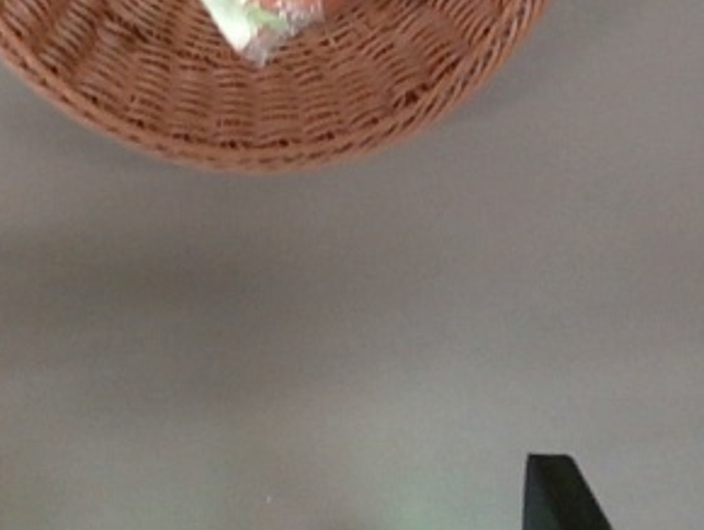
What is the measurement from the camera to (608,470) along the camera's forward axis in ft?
2.134

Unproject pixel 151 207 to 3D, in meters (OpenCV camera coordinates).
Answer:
(-0.114, -0.033, 0.533)

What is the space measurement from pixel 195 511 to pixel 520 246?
0.293 meters

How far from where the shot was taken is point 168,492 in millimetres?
652

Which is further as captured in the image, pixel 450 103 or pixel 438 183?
pixel 438 183

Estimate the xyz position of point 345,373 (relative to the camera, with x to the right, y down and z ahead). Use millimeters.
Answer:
(-4, 66, 601)

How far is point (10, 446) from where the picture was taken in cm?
62.5

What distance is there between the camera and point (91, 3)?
0.458 meters

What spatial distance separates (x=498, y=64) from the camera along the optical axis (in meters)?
0.434

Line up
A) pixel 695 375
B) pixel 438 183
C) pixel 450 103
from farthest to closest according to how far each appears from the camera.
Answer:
pixel 695 375 > pixel 438 183 > pixel 450 103

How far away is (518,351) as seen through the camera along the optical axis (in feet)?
1.951

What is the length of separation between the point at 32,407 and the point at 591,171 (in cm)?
37.6

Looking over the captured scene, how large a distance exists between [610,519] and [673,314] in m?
0.171

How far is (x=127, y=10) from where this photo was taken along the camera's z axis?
0.462m

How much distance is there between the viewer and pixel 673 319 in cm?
58.5

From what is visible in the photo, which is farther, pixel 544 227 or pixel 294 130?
pixel 544 227

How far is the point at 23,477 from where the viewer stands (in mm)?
641

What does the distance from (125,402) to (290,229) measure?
6.56 inches

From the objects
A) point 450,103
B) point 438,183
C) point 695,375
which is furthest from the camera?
point 695,375

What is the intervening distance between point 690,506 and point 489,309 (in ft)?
0.731

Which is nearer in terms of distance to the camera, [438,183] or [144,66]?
[144,66]

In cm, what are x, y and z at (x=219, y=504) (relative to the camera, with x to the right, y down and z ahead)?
(-9.1, 16.1, 65.8)

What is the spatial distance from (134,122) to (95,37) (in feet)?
0.158
